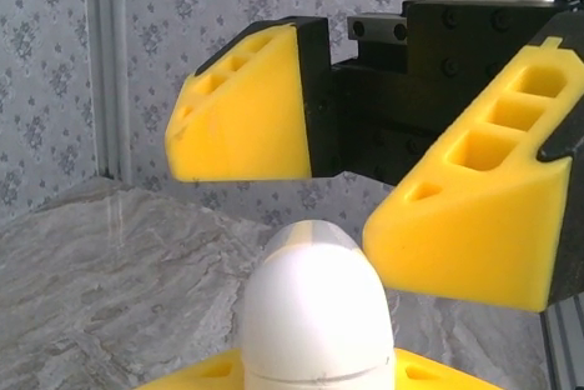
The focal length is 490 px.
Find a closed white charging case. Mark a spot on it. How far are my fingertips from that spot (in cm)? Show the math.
Where the fingertips would meet: at (312, 376), depth: about 9.3 cm
Closed white charging case: at (316, 333), depth: about 6.1 cm
Forward = object depth - fingertip depth = 6.1 - 9.3 = -3.2 cm
Right of the fingertips: about 0.0 cm
Down from the fingertips: about -1.7 cm
Total distance = sqrt(forward^2 + right^2 + down^2) = sqrt((-3.2)^2 + 0.0^2 + (-1.7)^2) = 3.6 cm
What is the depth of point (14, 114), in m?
0.660
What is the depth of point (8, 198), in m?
0.688
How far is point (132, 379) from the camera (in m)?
0.469
